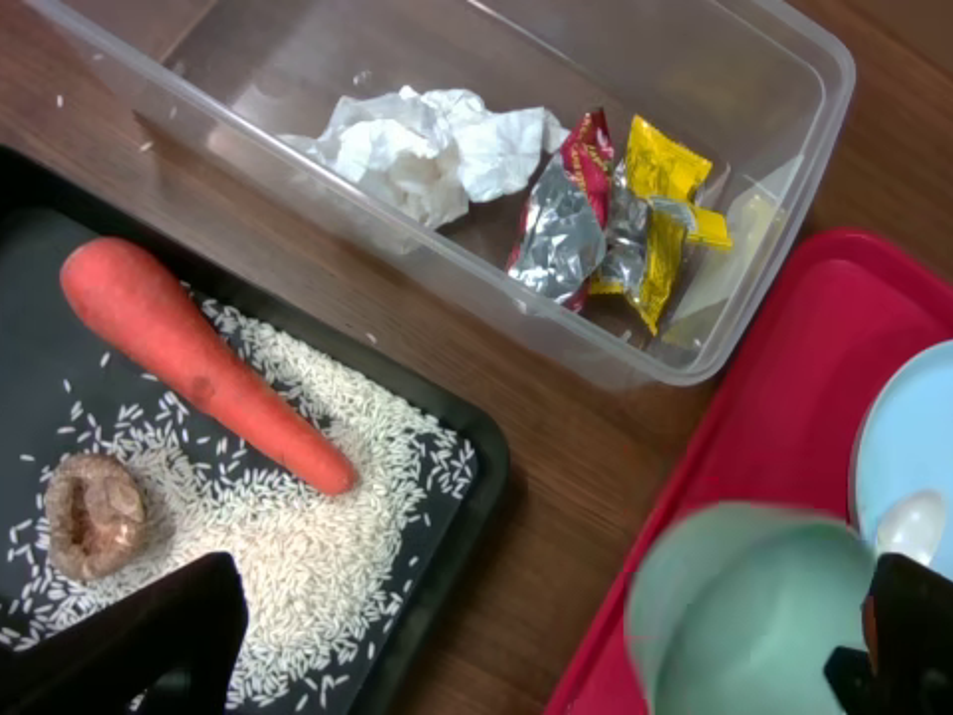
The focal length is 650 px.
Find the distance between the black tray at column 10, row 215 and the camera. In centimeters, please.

29.5

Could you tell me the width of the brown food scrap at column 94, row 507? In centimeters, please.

3.6

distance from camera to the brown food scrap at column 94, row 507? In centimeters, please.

25.7

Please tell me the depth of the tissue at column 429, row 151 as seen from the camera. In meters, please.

0.288

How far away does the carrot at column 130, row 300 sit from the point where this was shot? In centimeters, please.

26.5

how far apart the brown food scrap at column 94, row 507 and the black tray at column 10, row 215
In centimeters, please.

14.8

